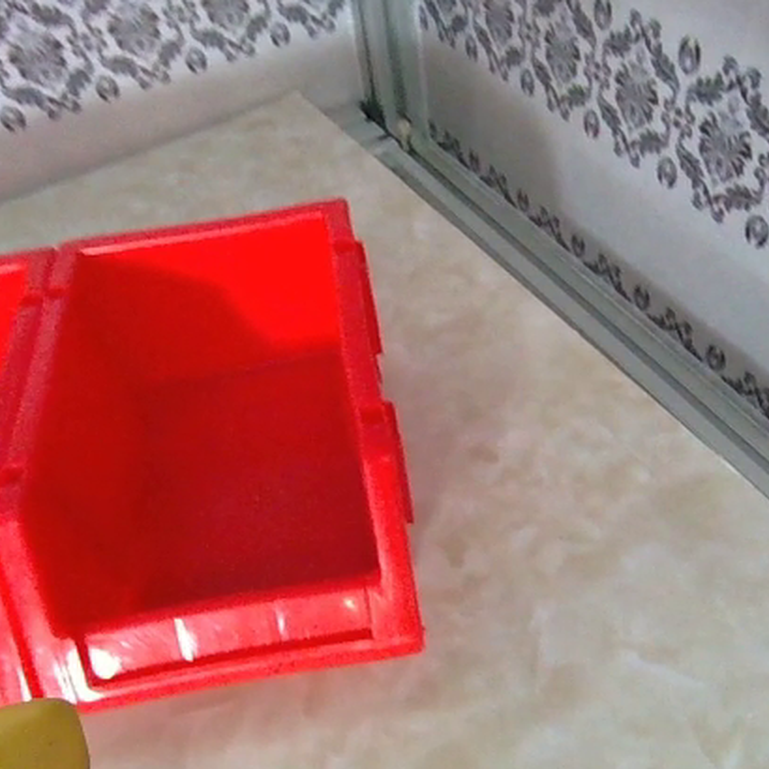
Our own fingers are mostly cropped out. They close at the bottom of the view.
(1) gripper to the rail at (726,394): go left or go right?
[a] right [b] left
Solution: [a]
